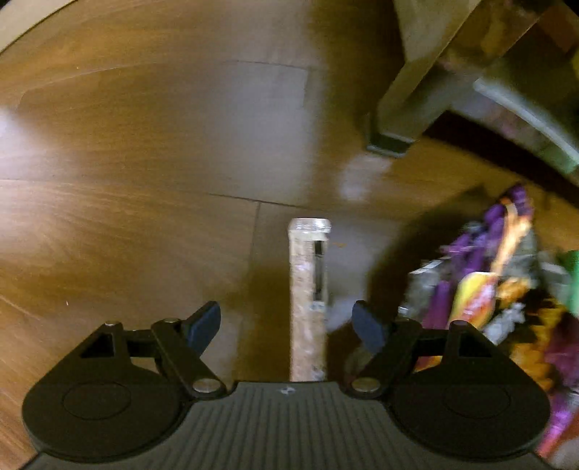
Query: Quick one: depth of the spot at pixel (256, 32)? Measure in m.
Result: approximately 0.247m
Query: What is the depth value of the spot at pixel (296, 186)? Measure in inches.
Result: approximately 8.8in
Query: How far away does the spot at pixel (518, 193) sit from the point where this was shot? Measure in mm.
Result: approximately 177mm
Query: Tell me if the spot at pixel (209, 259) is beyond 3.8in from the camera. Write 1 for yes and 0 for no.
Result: 1
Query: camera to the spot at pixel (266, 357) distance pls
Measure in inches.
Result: approximately 8.1in
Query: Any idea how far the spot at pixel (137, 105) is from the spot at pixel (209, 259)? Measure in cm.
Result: approximately 18.1cm
